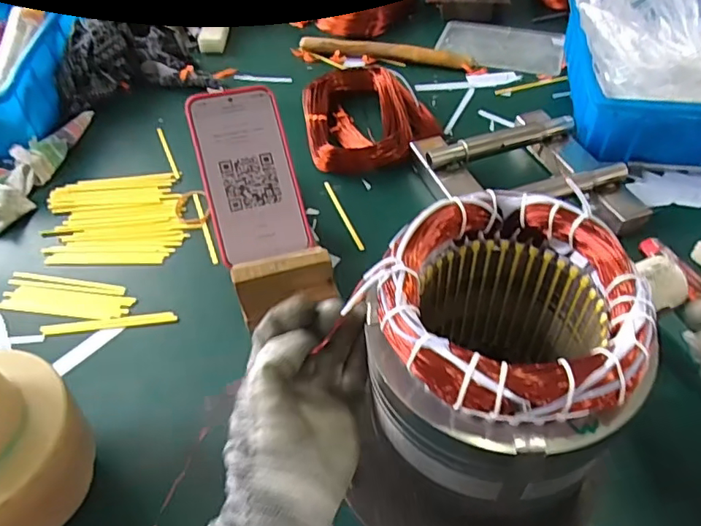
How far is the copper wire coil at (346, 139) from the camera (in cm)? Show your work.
Opposite edges: (305, 126), (441, 127)
Real span across the line of sight ≈ 16.4 cm
Span in pixels = √((441 - 305)² + (127 - 126)²) = 136 px
Focal length ≈ 530 px
Distance = focal length · real span / span in pixels = 530 · 16.4 / 136 = 63.9 cm
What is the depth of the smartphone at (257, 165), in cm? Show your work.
Opposite edges: (227, 89), (269, 258)
Real span across the line of sight ≈ 15.9 cm
Span in pixels = √((269 - 227)² + (258 - 89)²) = 174 px
Distance = focal length · real span / span in pixels = 530 · 15.9 / 174 = 48.4 cm
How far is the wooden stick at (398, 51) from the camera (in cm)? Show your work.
Opposite edges: (298, 42), (475, 62)
Real span across the line of sight ≈ 25.4 cm
Span in pixels = √((475 - 298)² + (62 - 42)²) = 178 px
Distance = focal length · real span / span in pixels = 530 · 25.4 / 178 = 75.6 cm
